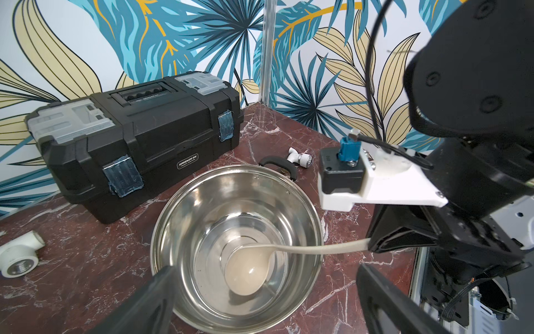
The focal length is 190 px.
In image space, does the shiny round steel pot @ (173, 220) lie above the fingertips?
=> yes
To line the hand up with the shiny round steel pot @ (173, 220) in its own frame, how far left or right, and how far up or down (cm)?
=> 15.6 centimetres left and 12.8 centimetres down
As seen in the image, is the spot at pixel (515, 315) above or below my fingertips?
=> below
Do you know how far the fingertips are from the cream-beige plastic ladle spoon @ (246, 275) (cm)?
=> 26.3 centimetres
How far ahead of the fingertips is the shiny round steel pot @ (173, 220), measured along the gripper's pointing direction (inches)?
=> 7.0 inches
